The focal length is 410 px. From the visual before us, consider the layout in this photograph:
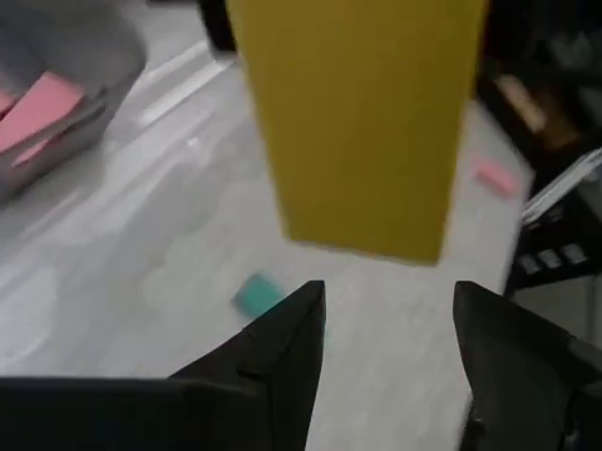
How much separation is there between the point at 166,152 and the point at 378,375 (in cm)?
26.0

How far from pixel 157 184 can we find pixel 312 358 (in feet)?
0.846

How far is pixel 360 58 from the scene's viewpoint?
0.048 meters

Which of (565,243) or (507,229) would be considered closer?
(507,229)

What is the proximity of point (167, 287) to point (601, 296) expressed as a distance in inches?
109.70

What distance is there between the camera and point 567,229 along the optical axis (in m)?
0.680

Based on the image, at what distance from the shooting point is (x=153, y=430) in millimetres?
39

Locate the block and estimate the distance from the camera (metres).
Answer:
[361, 125], 0.055 metres

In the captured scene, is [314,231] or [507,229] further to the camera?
[507,229]

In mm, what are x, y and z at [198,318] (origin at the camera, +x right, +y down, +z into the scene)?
(-72, 67, 297)

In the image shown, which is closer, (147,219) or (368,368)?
(147,219)

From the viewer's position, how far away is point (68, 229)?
27.4cm

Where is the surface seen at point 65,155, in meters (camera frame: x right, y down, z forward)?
(-0.155, -0.046, 0.285)

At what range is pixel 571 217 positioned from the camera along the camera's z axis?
671 millimetres

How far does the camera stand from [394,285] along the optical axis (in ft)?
1.326

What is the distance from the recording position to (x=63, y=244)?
0.885 feet

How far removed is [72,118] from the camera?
279mm

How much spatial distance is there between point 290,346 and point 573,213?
770 mm
